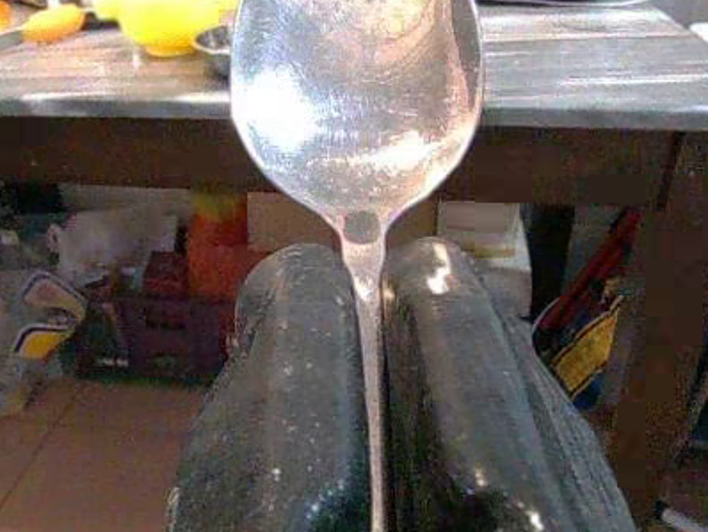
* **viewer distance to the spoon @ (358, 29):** 11.9 cm
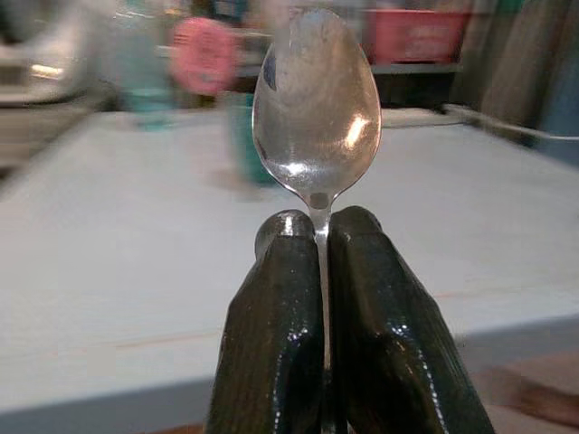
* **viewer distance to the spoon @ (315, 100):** 11.7 cm
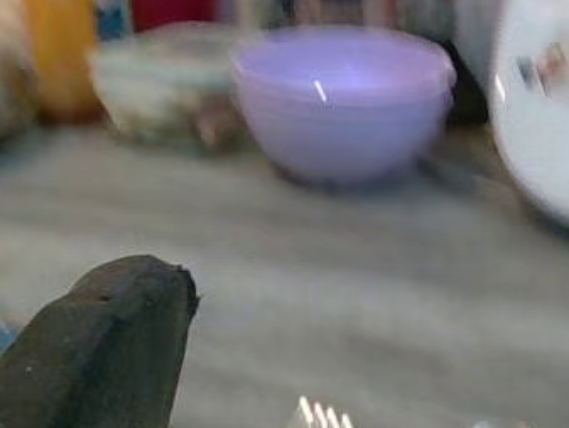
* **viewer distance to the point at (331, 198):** 43.1 cm
